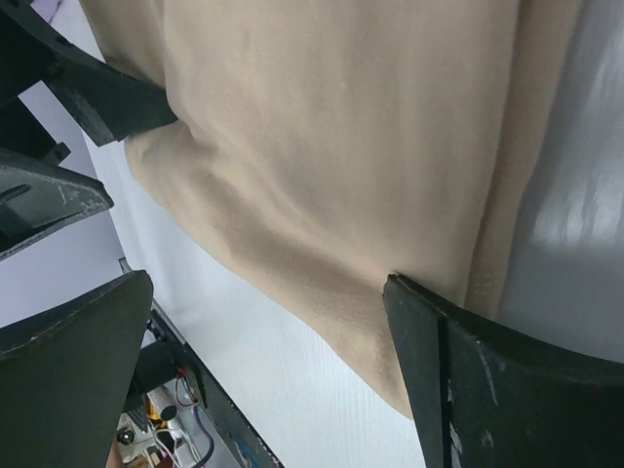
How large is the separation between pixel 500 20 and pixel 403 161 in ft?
0.144

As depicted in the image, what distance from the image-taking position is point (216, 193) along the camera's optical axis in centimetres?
21.1

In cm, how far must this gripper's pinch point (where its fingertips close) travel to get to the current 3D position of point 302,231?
3.3

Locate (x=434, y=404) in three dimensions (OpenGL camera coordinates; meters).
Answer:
(0.032, -0.045, -0.113)

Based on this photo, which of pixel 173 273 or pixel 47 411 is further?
pixel 173 273

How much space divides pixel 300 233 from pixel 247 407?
0.938 ft

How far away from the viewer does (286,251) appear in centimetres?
18.6

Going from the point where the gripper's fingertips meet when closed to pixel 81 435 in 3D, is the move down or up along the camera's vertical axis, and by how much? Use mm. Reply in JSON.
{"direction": "down", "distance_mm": 31}

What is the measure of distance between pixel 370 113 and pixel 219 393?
1.421 ft

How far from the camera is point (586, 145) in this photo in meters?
0.090

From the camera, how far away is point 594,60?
0.275 feet

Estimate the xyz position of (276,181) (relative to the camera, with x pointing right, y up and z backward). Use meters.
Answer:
(-0.015, 0.021, -0.172)

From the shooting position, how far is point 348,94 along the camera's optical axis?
13.0 cm

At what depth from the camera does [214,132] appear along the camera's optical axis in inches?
7.83

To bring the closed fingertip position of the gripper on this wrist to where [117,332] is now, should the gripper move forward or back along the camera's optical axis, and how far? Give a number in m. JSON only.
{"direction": "back", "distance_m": 0.033}

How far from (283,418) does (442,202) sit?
10.23 inches

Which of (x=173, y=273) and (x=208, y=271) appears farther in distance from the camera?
(x=173, y=273)

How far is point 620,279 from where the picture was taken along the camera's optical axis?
0.095 metres

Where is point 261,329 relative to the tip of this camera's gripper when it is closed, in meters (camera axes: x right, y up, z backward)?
(-0.020, -0.049, -0.140)

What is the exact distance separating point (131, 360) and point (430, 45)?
12.4 centimetres

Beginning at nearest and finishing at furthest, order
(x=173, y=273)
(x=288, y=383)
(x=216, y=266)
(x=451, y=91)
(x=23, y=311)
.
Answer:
1. (x=451, y=91)
2. (x=288, y=383)
3. (x=216, y=266)
4. (x=173, y=273)
5. (x=23, y=311)

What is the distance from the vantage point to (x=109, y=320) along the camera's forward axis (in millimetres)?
111

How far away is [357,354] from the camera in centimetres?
16.8

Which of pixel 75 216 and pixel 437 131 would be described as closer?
pixel 437 131

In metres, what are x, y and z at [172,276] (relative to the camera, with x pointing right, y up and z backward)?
(-0.158, -0.048, -0.464)

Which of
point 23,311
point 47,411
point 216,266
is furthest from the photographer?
point 23,311

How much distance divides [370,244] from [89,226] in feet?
2.533
